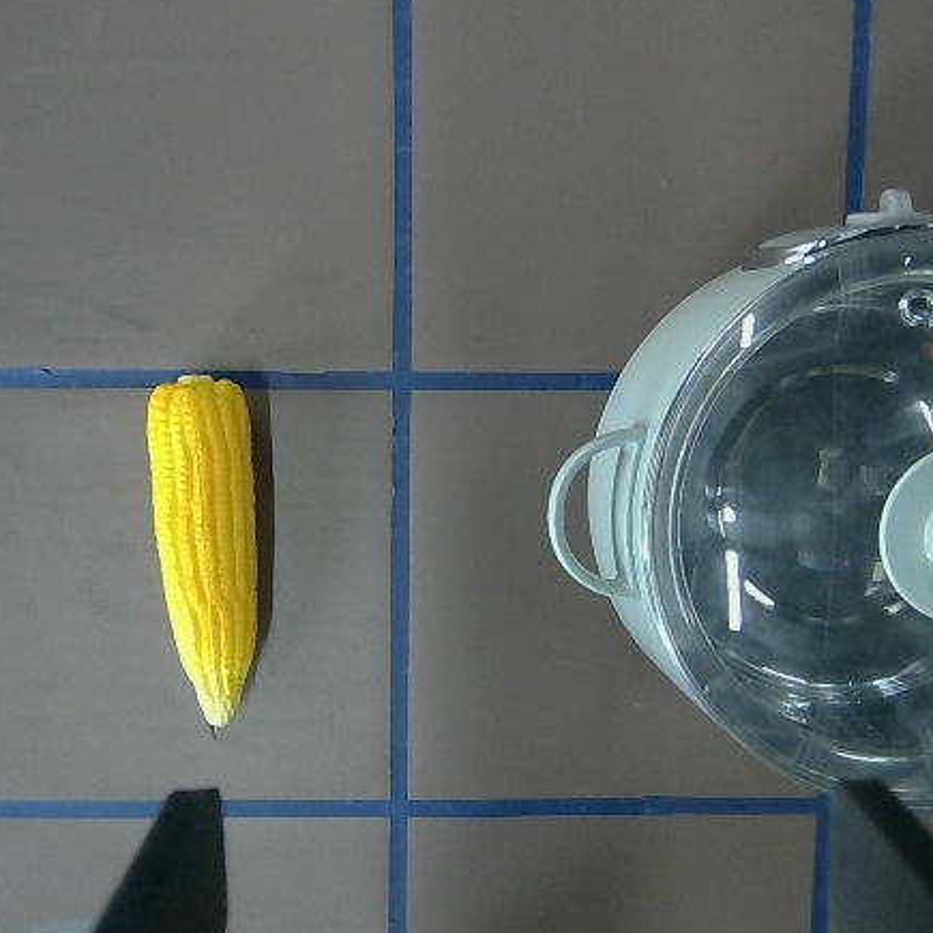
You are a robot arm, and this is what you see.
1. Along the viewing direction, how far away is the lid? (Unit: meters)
Around 0.369 m.
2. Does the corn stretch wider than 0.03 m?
Yes
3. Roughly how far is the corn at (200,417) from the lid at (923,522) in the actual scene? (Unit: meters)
Just about 0.324 m.
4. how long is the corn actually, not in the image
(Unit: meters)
I'd put the corn at 0.185 m.
